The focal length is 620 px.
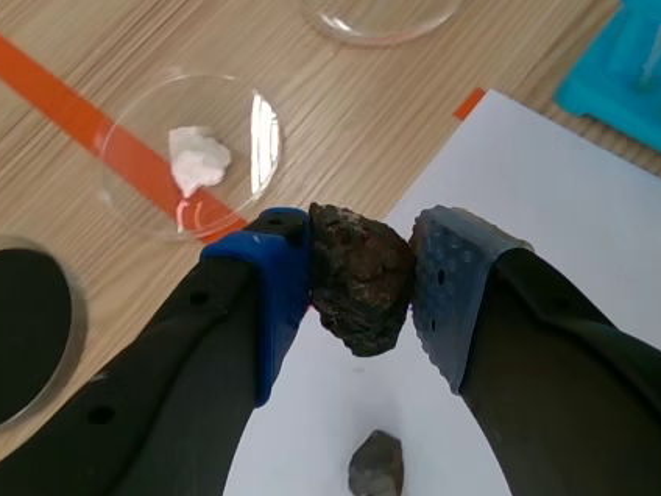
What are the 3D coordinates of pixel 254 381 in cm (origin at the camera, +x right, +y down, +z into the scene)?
(-1.5, 2.6, 12.2)

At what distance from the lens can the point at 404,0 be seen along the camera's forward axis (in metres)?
0.305

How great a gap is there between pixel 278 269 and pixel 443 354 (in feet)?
0.138

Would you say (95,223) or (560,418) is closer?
(560,418)

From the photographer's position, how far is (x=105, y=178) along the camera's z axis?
0.289 m

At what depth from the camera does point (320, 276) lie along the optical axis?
0.140 meters

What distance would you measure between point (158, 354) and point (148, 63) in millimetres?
262

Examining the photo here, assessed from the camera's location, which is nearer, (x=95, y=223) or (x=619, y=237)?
(x=619, y=237)

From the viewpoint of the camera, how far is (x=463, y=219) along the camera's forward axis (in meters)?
0.129

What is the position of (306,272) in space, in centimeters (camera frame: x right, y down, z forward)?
(-0.6, 0.5, 13.8)

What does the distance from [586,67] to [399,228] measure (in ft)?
0.344

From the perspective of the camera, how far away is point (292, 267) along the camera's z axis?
128 millimetres

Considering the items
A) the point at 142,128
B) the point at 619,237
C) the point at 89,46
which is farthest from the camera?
the point at 89,46

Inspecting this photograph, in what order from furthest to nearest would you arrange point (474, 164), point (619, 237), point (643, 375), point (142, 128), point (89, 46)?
point (89, 46) → point (142, 128) → point (474, 164) → point (619, 237) → point (643, 375)

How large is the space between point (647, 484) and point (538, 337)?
0.026 metres

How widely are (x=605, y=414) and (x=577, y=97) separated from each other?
209 millimetres

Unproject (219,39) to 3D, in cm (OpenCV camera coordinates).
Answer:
(-5.8, -10.8, 31.3)

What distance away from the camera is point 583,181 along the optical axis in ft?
0.846

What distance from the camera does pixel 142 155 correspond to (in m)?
0.291

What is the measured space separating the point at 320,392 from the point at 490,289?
141 mm

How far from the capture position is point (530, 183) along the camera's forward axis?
0.261 m

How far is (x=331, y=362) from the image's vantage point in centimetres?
24.3
